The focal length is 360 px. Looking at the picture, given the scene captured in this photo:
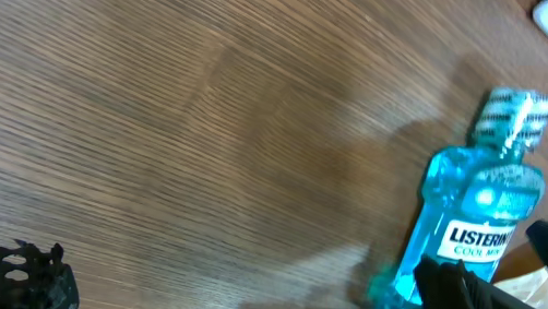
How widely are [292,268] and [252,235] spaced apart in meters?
0.04

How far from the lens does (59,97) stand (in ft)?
0.48

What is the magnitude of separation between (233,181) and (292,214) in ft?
0.14

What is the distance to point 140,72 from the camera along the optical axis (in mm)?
154

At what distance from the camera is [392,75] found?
0.20m

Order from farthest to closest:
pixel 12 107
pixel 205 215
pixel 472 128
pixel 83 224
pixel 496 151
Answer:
pixel 472 128, pixel 496 151, pixel 205 215, pixel 83 224, pixel 12 107

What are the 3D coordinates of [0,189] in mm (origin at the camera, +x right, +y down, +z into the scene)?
(-120, 15, 148)

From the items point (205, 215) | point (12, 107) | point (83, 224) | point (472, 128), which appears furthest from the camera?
point (472, 128)

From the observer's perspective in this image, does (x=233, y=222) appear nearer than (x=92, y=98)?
No

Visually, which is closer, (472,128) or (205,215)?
(205,215)

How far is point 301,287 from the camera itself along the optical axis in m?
0.23

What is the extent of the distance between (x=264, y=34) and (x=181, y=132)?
6.1 centimetres

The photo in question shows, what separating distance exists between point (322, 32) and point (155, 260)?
0.15 metres

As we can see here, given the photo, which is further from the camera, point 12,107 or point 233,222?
point 233,222

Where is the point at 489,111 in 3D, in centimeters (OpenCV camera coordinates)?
(12.8, -2.5, 21.6)

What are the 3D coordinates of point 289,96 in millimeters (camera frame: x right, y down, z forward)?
(8, -30, 183)

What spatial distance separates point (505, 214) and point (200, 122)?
0.18 meters

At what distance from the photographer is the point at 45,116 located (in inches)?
5.74

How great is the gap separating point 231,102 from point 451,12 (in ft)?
0.43

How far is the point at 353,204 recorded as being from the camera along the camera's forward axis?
8.67 inches

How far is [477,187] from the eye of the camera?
202 mm

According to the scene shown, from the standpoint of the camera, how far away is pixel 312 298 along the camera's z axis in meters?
0.23

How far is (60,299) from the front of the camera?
0.08 metres
